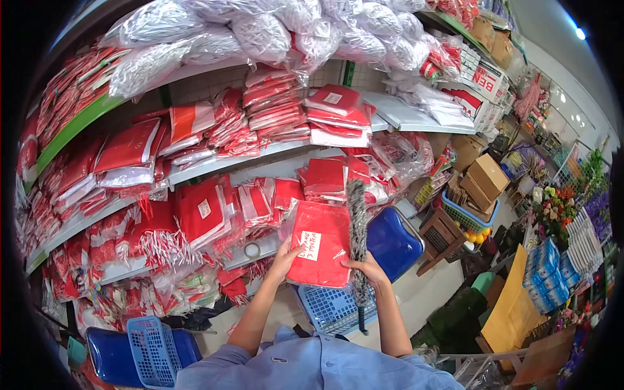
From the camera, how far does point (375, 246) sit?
4.697ft

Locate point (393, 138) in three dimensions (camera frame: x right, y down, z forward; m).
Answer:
(0.524, -0.413, 1.313)

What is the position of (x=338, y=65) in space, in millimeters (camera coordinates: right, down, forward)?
(95, -667, 859)

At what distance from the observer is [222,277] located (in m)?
1.073

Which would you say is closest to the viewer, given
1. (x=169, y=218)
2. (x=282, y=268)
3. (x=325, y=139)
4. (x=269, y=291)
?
(x=269, y=291)

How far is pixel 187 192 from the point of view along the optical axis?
0.801m

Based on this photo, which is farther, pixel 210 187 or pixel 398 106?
pixel 398 106

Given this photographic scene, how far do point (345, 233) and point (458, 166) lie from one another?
6.337ft

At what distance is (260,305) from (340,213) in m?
0.340

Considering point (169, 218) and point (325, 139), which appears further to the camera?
point (169, 218)

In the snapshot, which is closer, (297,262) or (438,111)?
(297,262)

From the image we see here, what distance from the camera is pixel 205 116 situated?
441 millimetres

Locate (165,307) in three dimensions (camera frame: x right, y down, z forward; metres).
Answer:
(-0.947, 0.679, 0.808)

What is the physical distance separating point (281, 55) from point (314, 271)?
503 millimetres

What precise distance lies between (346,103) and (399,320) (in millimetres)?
680

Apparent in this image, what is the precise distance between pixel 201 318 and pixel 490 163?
2200 mm

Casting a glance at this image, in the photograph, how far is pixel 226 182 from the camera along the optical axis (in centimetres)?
78.9

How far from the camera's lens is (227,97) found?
50.9cm

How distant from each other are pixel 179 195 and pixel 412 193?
1.925 meters

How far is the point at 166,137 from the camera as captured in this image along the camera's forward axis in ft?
1.400

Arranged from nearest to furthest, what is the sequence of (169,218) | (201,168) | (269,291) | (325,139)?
1. (269,291)
2. (201,168)
3. (325,139)
4. (169,218)

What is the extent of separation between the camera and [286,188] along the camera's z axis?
899 millimetres

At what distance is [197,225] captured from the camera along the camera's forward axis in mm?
675
